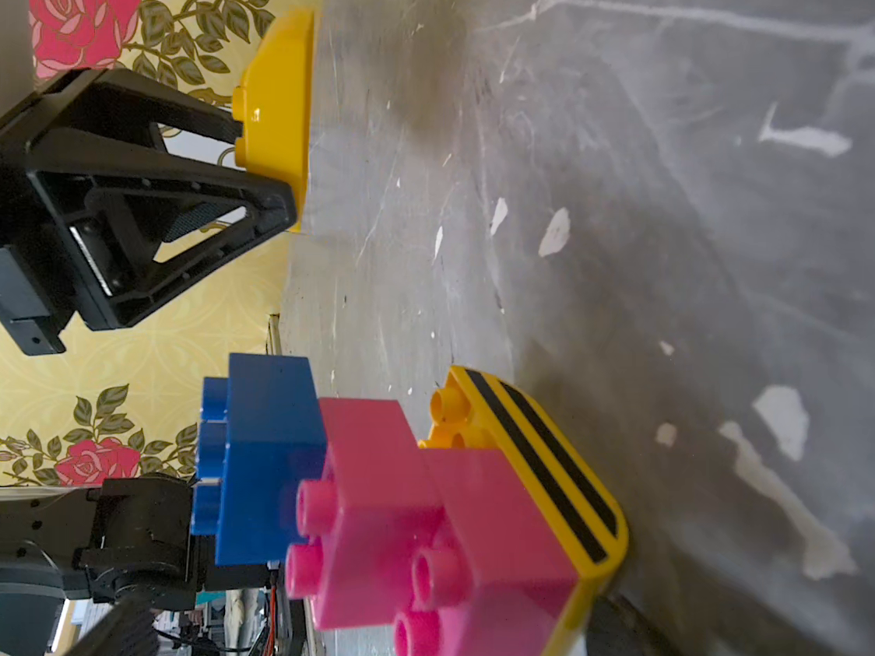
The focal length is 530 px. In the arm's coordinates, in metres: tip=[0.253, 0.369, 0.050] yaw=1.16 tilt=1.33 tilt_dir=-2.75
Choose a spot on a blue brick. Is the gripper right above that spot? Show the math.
Blue brick: at (275, 456)
Spot straight below the gripper: (365, 625)
Gap right in the picture ≈ 0.002 m
Gap up in the picture ≈ 0.027 m
Picture right, in the arm's axes = (cos(yaw), sin(yaw)) = (cos(1.16), sin(1.16)) = (0.399, 0.917)
Picture up, in the arm's axes = (-sin(yaw), cos(yaw)) = (-0.917, 0.399)
Move = gap right × picture right + gap up × picture up = 0.002 × (0.399, 0.917) + 0.027 × (-0.917, 0.399) = (-0.024, 0.013) m
New position = tip + move = (0.253, 0.369) + (-0.024, 0.013) = (0.229, 0.382) m
Length of the move = √((-0.024)² + 0.013²) = 0.027 m
Lined up (within 0.02 m)? 0.027 ≥ 0.02, so no
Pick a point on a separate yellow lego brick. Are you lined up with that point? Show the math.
Separate yellow lego brick: at (487, 414)
Spot straight below the gripper: (365, 625)
Gap right in the picture ≈ 0.000 m
Gap up in the picture ≈ 0.037 m
Picture right, in the arm's axes = (cos(yaw), sin(yaw)) = (cos(1.16), sin(1.16)) = (0.399, 0.917)
Picture up, in the arm's axes = (-sin(yaw), cos(yaw)) = (-0.917, 0.399)
Move = gap right × picture right + gap up × picture up = 0.000 × (0.399, 0.917) + 0.037 × (-0.917, 0.399) = (-0.034, 0.015) m
New position = tip + move = (0.253, 0.369) + (-0.034, 0.015) = (0.219, 0.384) m
Length of the move = √((-0.034)² + 0.015²) = 0.037 m
Lined up (within 0.02 m)? 0.037 ≥ 0.02, so no
